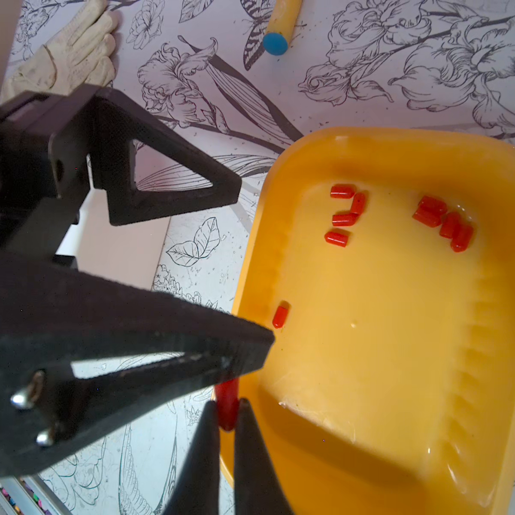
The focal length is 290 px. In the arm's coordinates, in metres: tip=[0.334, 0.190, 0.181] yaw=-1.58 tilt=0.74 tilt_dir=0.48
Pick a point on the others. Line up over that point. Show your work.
Others: at (279, 316)
Going straight down, the gripper lands at: (226, 417)
Gap right in the image ≈ -0.019 m (measured in the arm's xy plane; from this camera angle, the point appears right of the landing spot)
Gap up in the image ≈ 0.027 m
Image right, in the arm's axes = (cos(yaw), sin(yaw)) = (cos(-1.58), sin(-1.58)) = (-0.009, -1.000)
Image up, in the arm's axes = (-sin(yaw), cos(yaw)) = (1.000, -0.009)
Move = gap right × image right + gap up × image up = -0.019 × (-0.009, -1.000) + 0.027 × (1.000, -0.009) = (0.027, 0.019) m
Target = tip + move = (0.334, 0.190) + (0.027, 0.019) = (0.361, 0.209) m
Length of the move = √(0.027² + 0.019²) = 0.033 m
Already lined up (within 0.02 m)? 0.033 ≥ 0.02, so no
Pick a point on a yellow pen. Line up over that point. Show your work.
Yellow pen: at (281, 25)
Going straight down, the gripper lands at: (226, 417)
Gap right in the image ≈ -0.006 m (measured in the arm's xy plane; from this camera angle, the point appears right of the landing spot)
Gap up in the image ≈ 0.274 m
Image right, in the arm's axes = (cos(yaw), sin(yaw)) = (cos(-1.58), sin(-1.58)) = (-0.009, -1.000)
Image up, in the arm's axes = (-sin(yaw), cos(yaw)) = (1.000, -0.009)
Move = gap right × image right + gap up × image up = -0.006 × (-0.009, -1.000) + 0.274 × (1.000, -0.009) = (0.274, 0.004) m
Target = tip + move = (0.334, 0.190) + (0.274, 0.004) = (0.608, 0.194) m
Length of the move = √(0.274² + 0.004²) = 0.274 m
Already lined up (within 0.02 m)? 0.274 ≥ 0.02, so no
